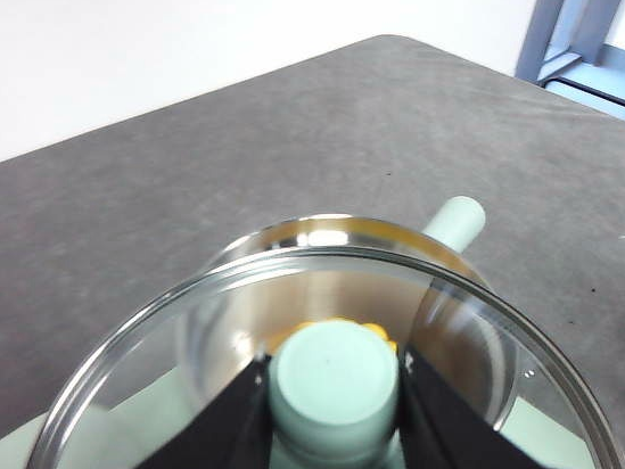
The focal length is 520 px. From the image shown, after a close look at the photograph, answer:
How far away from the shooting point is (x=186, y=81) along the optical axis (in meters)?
0.691

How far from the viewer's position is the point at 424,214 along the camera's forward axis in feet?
1.758

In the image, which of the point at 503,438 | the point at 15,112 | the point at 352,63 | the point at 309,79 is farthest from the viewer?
the point at 352,63

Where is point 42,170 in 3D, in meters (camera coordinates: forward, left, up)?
(0.563, 0.284, 0.068)

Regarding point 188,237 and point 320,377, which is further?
point 188,237

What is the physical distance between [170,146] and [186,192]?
96 millimetres

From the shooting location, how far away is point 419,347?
18.1 centimetres

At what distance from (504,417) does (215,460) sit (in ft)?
0.375

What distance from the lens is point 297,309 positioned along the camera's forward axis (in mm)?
191

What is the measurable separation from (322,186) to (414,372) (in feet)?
1.545

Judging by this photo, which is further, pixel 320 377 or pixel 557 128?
pixel 557 128

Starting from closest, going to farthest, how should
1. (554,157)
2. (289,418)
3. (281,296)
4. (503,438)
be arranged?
(503,438), (289,418), (281,296), (554,157)

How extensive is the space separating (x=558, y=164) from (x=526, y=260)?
0.197 m

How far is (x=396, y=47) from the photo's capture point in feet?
2.904

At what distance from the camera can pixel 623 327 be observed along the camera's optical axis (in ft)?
1.405

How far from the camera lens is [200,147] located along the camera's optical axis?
61.2cm

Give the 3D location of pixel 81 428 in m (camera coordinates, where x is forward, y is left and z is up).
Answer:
(0.152, 0.067, -0.056)

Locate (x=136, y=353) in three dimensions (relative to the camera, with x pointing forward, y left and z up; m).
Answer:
(0.168, 0.056, -0.038)

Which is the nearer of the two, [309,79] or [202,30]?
[202,30]

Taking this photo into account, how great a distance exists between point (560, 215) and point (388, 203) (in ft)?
0.603

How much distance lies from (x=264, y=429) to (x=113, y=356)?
82 mm

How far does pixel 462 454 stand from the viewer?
0.075m

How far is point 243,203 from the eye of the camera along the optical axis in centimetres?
53.5
